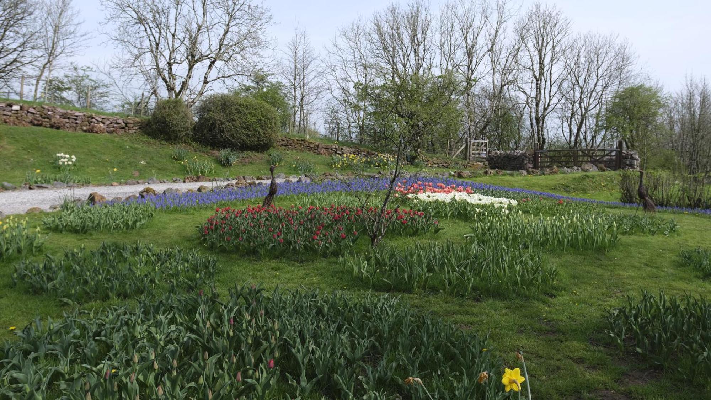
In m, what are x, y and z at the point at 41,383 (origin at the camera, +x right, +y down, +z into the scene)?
(-1.89, 1.10, 2.40)

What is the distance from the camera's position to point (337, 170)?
20.2m

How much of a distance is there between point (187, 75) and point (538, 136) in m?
28.0

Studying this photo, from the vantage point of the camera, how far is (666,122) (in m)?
36.9

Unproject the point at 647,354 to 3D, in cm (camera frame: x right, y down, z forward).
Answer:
(220, 116, 301)

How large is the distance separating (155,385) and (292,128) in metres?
32.3

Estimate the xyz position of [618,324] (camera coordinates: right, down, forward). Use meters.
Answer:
(2.24, 1.06, 3.41)

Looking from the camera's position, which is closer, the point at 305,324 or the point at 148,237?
the point at 305,324

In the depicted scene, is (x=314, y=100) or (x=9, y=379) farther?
(x=314, y=100)

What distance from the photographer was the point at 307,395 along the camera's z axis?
2576 millimetres

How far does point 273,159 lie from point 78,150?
7.70 m

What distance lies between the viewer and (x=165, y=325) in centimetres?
304

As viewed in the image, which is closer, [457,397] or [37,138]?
[457,397]

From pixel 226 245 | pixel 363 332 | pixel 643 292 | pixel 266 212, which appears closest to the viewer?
pixel 363 332

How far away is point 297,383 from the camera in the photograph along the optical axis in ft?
8.98

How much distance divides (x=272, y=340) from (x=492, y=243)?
3.77 m

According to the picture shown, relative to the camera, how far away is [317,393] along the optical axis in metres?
2.59

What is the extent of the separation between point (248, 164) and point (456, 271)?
1526 centimetres

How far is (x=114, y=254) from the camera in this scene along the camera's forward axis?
5.14 metres

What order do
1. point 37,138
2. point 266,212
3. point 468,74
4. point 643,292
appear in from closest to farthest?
point 643,292 < point 266,212 < point 37,138 < point 468,74

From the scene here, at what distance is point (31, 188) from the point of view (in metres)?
11.6

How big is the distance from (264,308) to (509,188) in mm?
13135

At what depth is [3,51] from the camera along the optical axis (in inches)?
735
